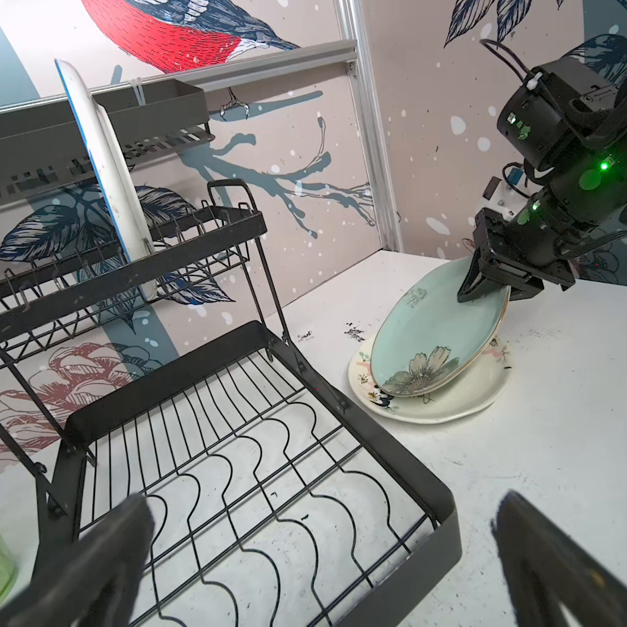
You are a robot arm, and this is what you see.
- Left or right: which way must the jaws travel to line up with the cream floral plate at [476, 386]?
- Right
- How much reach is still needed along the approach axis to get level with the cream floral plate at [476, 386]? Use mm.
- Around 259 mm
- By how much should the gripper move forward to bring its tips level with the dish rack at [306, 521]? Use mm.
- Around 142 mm
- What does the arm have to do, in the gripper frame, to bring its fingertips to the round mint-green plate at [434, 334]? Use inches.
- Right: 5.8 in; down: 5.3 in; forward: 12.2 in
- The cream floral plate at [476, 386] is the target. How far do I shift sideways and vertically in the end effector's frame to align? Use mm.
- Right: 184 mm; down: 171 mm
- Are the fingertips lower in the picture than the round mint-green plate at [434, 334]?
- Yes
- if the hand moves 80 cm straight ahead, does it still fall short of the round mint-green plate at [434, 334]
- No
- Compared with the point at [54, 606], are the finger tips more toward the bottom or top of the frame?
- Top
